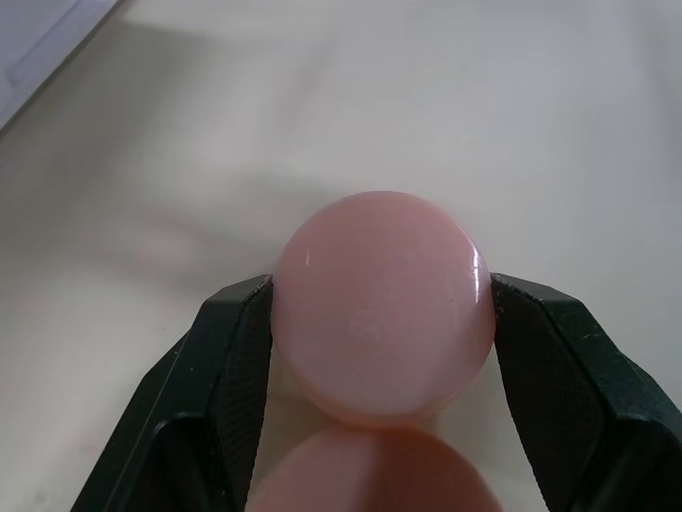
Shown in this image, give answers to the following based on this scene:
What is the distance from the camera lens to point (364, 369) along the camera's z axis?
0.282 feet

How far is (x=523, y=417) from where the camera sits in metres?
0.081

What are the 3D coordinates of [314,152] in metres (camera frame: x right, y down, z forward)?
(-0.009, -0.035, 0.146)

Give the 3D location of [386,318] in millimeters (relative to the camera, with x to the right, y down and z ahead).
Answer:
(10, 14, 89)

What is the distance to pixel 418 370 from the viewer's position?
0.085 meters

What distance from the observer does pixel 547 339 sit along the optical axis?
0.232 feet

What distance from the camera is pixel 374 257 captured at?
95mm

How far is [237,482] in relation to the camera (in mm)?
69

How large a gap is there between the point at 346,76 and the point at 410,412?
0.133 meters

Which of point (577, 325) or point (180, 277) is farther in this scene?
point (180, 277)

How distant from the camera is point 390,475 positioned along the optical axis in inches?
3.16

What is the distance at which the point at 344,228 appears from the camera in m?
0.099

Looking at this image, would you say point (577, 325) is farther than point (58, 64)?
No

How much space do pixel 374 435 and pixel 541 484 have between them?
0.031m

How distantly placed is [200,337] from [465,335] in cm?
5.3

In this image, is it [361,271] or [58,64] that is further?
[58,64]

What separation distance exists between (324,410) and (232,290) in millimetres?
32

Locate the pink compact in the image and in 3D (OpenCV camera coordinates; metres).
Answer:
(382, 303), at (0.009, 0.011, 0.090)
